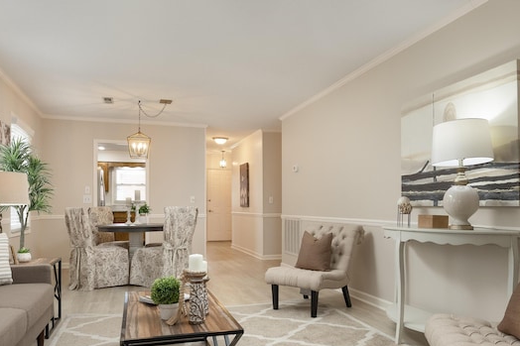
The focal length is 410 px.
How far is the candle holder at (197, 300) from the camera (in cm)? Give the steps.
Endpoints: (195, 271), (196, 324)
Real size ≈ 29.7 cm
Size in pixels = sqrt((196 - 195)^2 + (324 - 271)^2) = 53 px
Depth = focal length * real size / size in pixels = 410 * 29.7 / 53 = 229.8 cm
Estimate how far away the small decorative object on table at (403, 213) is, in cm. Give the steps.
Endpoints: (404, 196), (403, 226)
Real size ≈ 26.2 cm
Size in pixels = sqrt((404 - 403)^2 + (226 - 196)^2) = 30 px
Depth = focal length * real size / size in pixels = 410 * 26.2 / 30 = 358.1 cm
